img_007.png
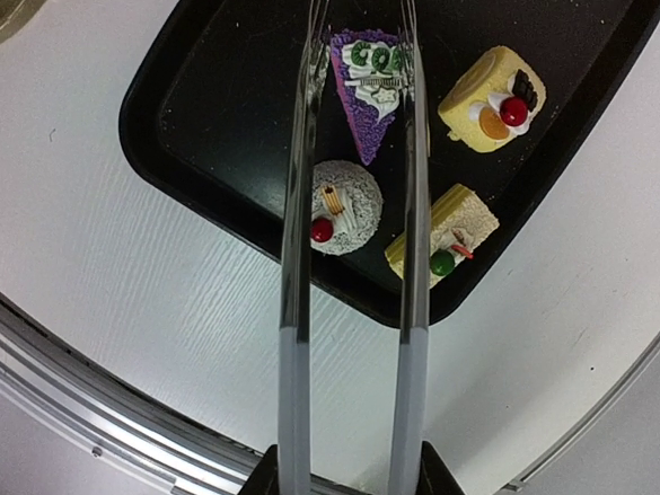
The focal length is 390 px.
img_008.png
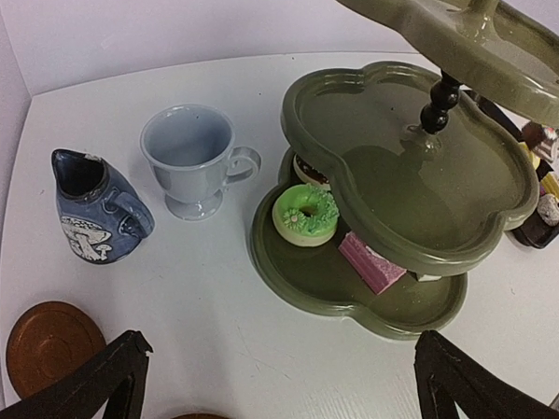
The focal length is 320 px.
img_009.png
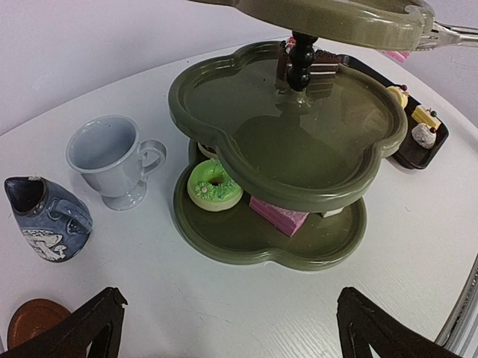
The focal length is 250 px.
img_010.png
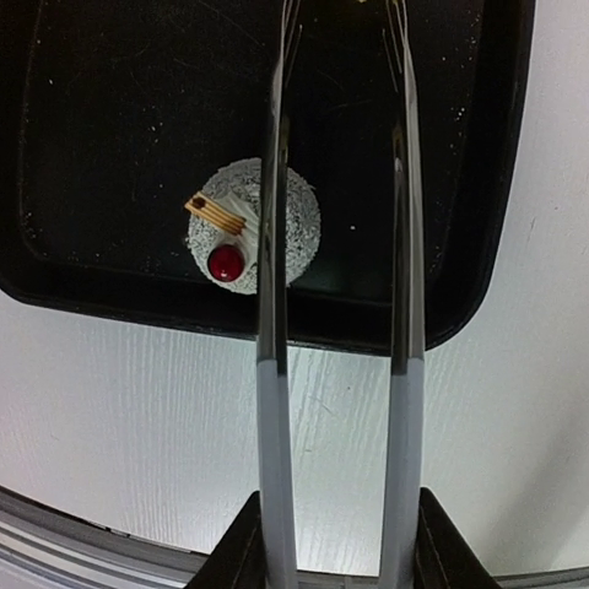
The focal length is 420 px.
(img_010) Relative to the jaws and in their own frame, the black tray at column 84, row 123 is 11.8cm left, 8.9cm up and 11.8cm forward.
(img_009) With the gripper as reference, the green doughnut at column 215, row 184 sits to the left.
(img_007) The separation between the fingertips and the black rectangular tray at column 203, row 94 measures 21.1cm.
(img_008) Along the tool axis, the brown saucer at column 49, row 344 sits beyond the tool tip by 7.0cm.
